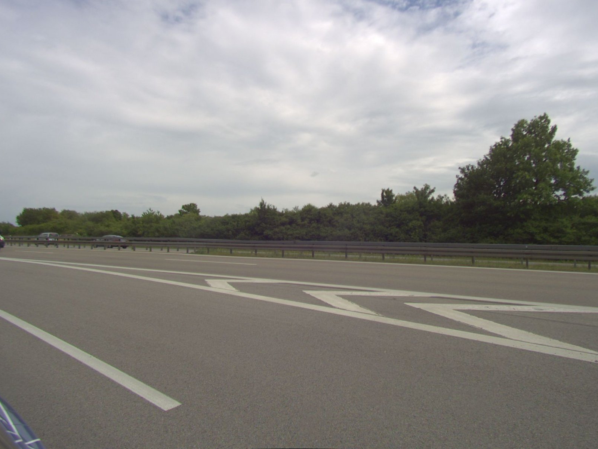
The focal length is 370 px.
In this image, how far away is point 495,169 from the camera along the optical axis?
106ft

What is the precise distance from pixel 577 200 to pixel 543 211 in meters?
2.59

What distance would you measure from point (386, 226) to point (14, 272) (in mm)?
32085

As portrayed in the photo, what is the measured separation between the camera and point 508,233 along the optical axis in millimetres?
32070

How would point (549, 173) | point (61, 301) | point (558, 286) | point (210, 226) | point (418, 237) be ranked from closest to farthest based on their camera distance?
1. point (61, 301)
2. point (558, 286)
3. point (549, 173)
4. point (418, 237)
5. point (210, 226)

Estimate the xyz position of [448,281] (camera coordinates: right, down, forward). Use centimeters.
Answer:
(409, 153, 1021)

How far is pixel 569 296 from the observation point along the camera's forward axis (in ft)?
26.2

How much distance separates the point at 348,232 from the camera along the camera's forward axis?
39.7m

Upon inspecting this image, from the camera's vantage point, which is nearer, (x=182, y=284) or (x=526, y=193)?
(x=182, y=284)

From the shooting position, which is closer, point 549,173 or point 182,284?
point 182,284

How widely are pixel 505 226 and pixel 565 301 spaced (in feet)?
94.6

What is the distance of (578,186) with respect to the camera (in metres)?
33.5

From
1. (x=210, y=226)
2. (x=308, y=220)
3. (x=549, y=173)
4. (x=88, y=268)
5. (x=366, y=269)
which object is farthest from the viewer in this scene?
(x=210, y=226)

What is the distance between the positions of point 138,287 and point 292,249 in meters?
11.6

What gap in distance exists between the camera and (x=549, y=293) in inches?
332

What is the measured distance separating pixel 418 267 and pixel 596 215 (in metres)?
26.6

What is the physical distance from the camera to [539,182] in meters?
33.6

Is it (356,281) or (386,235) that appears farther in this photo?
(386,235)

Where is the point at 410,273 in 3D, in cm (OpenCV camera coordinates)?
(379, 161, 1270)

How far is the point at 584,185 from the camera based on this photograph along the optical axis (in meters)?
31.9

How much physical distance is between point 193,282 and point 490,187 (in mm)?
31081

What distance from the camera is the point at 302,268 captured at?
14686 mm

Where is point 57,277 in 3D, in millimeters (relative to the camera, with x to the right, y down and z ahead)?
(-7955, 1678, 12267)
